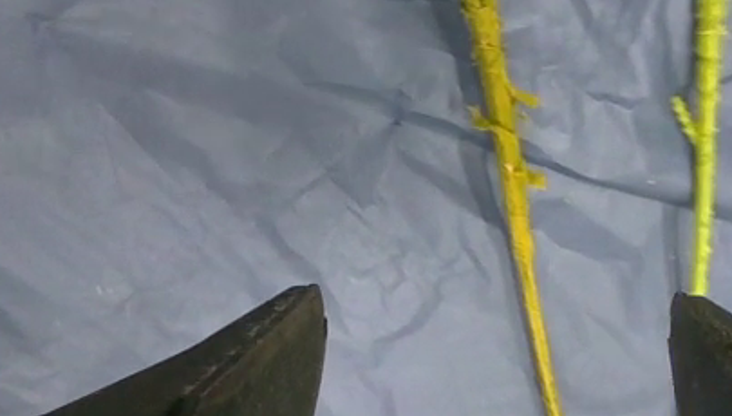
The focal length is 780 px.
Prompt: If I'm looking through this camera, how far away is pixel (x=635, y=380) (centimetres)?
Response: 24.3 centimeters

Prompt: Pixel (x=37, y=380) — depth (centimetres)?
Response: 20.6 centimeters

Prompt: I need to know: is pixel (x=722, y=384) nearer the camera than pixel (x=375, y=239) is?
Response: Yes

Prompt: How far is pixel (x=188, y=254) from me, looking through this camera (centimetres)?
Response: 20.3 centimeters

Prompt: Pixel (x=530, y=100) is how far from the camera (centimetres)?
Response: 18.6 centimeters

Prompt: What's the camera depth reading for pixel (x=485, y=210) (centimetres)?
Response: 21.2 centimeters

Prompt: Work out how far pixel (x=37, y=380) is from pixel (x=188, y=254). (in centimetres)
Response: 4.8 centimeters

